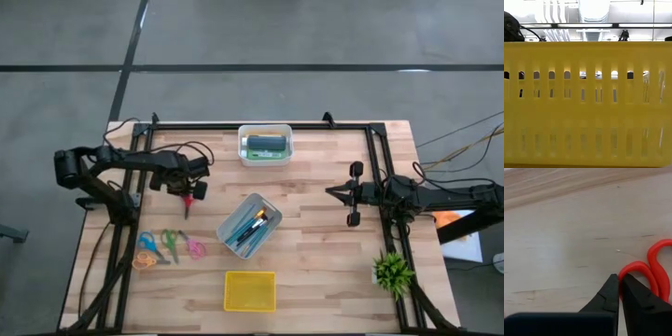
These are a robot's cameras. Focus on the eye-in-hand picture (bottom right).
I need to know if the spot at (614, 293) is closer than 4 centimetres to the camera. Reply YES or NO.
NO.
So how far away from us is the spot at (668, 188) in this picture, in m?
0.075
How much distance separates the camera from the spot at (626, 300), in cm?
8.2
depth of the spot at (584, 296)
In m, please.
0.107
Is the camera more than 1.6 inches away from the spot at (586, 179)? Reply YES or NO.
YES.
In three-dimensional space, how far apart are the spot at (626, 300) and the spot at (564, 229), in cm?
5.6
